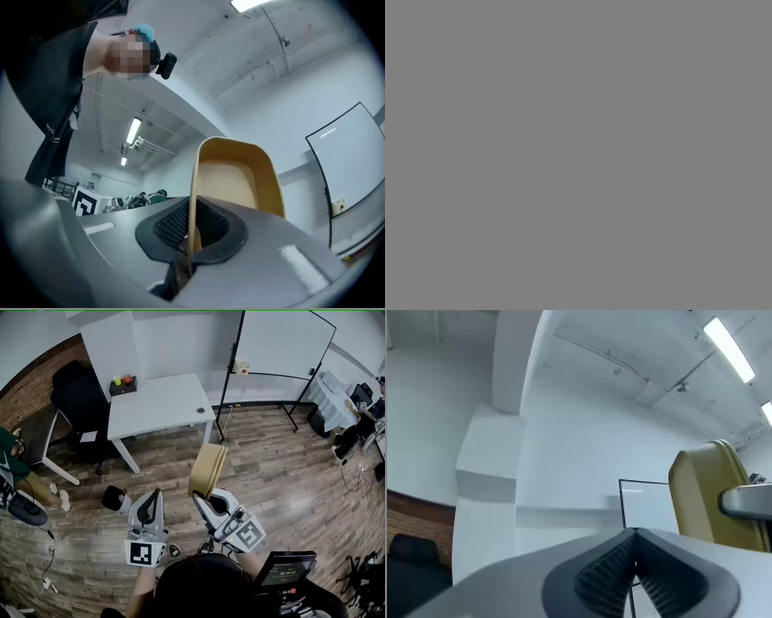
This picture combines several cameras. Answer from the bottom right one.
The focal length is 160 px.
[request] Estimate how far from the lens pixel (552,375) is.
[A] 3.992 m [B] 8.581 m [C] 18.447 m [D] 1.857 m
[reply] [D] 1.857 m
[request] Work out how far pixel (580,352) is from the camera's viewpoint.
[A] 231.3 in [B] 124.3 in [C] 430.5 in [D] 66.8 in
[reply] [D] 66.8 in
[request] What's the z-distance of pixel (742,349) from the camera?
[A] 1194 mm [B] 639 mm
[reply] [A] 1194 mm
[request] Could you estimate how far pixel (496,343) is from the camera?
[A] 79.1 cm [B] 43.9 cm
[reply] [A] 79.1 cm
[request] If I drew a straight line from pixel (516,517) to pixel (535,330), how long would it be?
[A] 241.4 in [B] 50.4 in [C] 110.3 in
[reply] [B] 50.4 in
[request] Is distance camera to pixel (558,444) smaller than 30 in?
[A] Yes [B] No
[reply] [B] No
